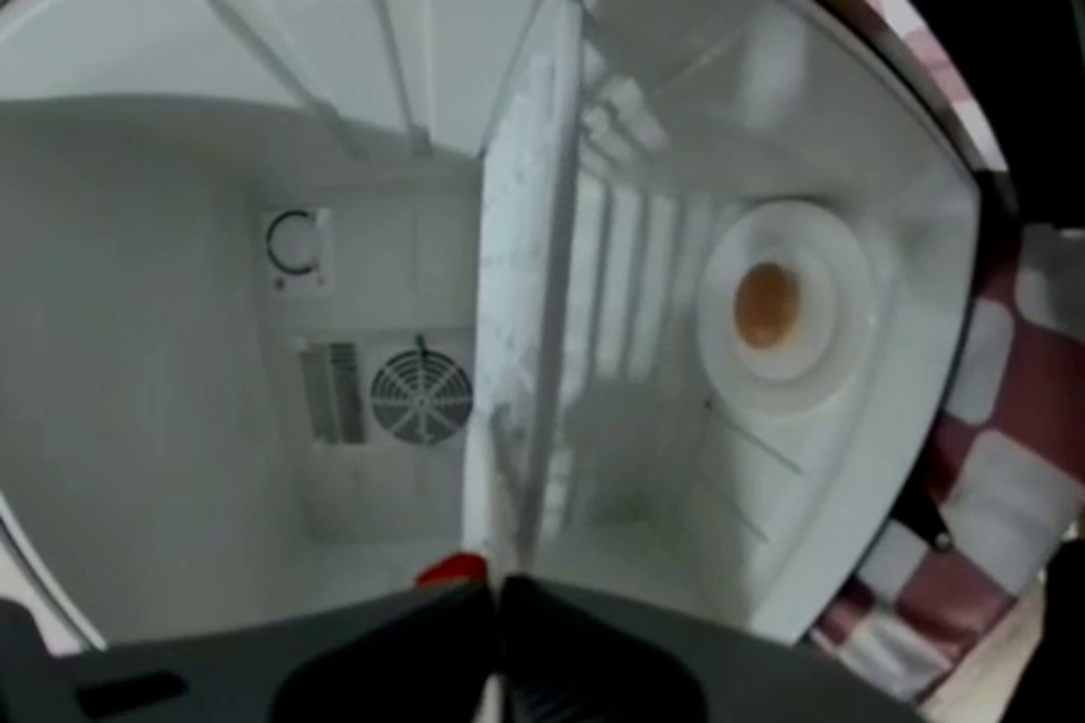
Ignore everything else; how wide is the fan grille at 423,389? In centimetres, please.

7.9 centimetres

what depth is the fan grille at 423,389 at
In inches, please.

10.5 inches

